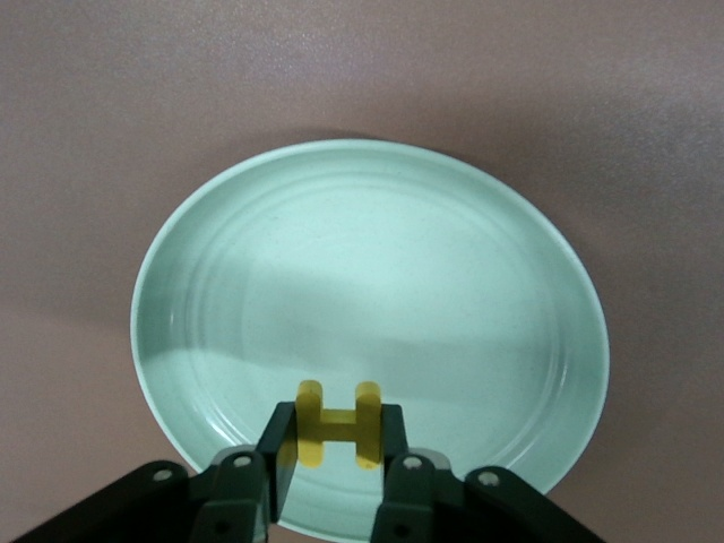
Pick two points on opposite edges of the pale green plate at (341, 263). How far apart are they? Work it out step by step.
True size ≈ 18.4 cm
Opposite edges: (134, 295), (604, 324)
Size in the image = sqrt((604 - 134)^2 + (324 - 295)^2) = 471 px
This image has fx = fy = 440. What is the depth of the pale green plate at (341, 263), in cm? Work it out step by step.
Distance from the camera = focal length * true size / size in the image = 440 * 18.4 / 471 = 17.2 cm
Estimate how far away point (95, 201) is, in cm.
19.4
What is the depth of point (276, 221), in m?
0.183
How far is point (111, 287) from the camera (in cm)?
21.1
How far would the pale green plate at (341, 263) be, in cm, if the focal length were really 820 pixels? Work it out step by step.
Distance from the camera = focal length * true size / size in the image = 820 * 18.4 / 471 = 32.0 cm
